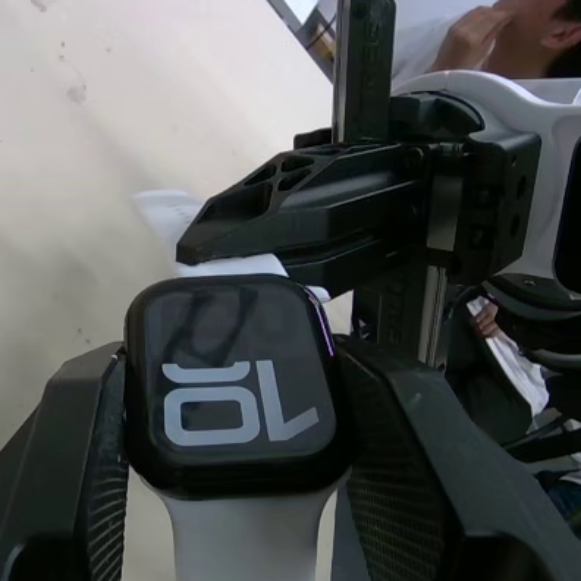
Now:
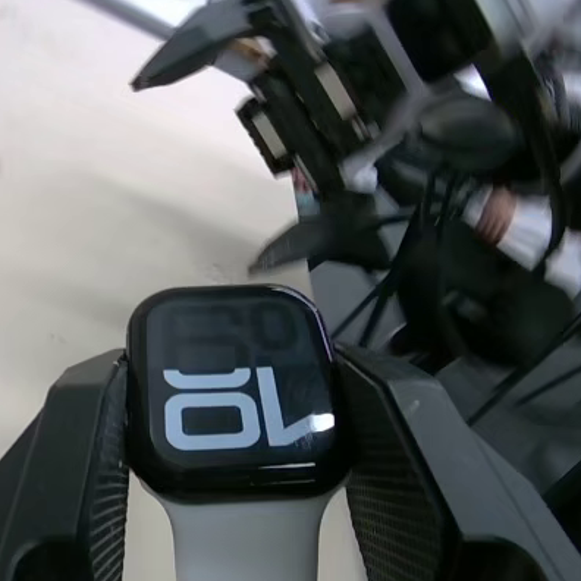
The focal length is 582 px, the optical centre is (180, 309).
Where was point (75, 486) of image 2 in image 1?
on the gripper
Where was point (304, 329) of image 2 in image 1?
on the gripper
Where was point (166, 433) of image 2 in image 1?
moved
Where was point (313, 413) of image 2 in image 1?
moved
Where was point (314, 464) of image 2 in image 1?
on the gripper
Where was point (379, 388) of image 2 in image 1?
on the gripper
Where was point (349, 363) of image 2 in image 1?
on the gripper
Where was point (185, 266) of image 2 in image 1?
hidden
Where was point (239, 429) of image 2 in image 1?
moved
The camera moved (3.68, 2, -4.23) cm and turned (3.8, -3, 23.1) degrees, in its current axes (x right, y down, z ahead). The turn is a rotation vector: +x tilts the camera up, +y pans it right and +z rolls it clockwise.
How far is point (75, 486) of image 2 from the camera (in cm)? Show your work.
Match in image 1: it moves with the camera, so can't triangulate
Estimated depth ≈ 6.4 cm
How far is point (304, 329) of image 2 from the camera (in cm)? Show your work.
Match in image 1: it moves with the camera, so can't triangulate
Estimated depth ≈ 9.9 cm
